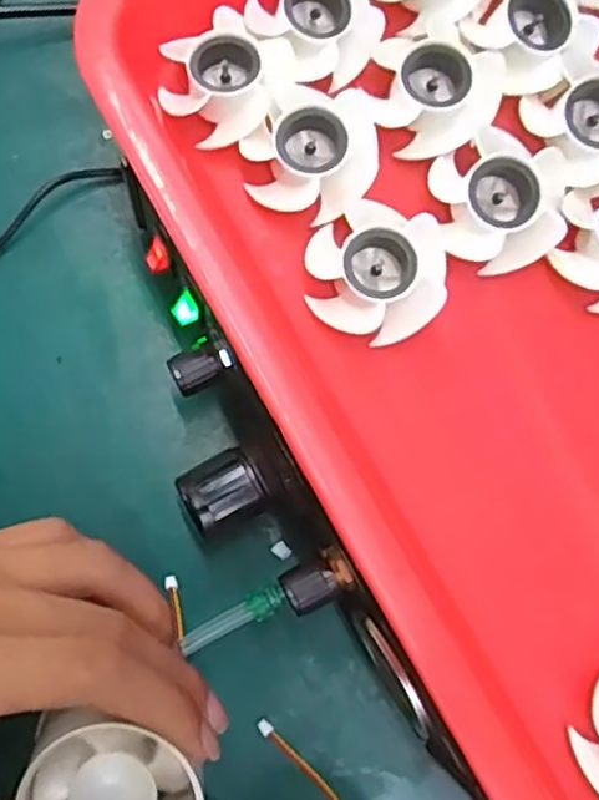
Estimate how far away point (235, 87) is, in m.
0.249
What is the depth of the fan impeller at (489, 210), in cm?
24.8
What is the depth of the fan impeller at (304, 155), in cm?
25.4
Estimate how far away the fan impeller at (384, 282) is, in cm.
24.7
